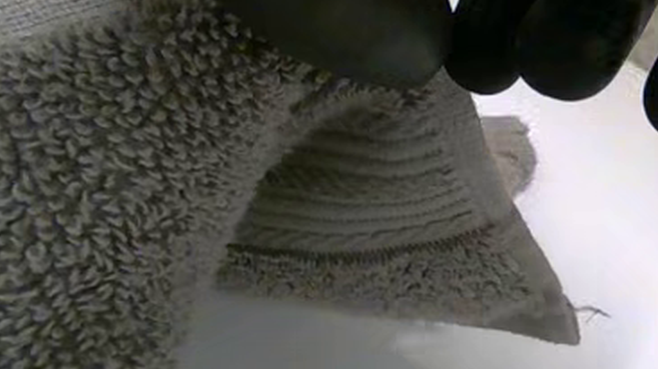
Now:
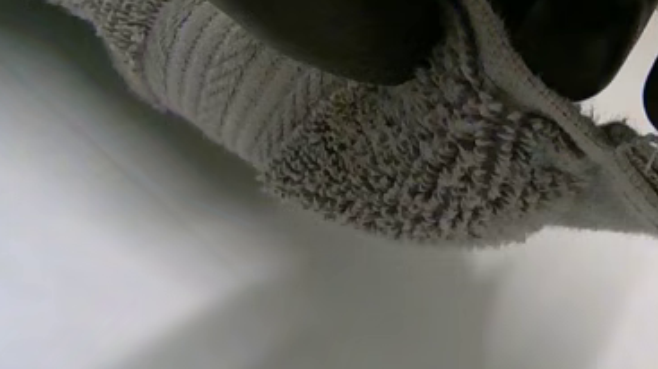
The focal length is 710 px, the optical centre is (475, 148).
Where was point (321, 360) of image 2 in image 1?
out of view
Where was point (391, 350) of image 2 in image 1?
out of view
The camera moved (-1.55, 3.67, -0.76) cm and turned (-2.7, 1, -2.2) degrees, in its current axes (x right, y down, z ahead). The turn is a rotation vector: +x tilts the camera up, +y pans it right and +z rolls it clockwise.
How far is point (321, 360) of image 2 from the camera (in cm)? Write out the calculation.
In image 1: out of view, so can't triangulate
Depth ~ 18.4 cm
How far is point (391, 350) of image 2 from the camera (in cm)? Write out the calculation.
In image 1: out of view, so can't triangulate
Depth ~ 19.7 cm
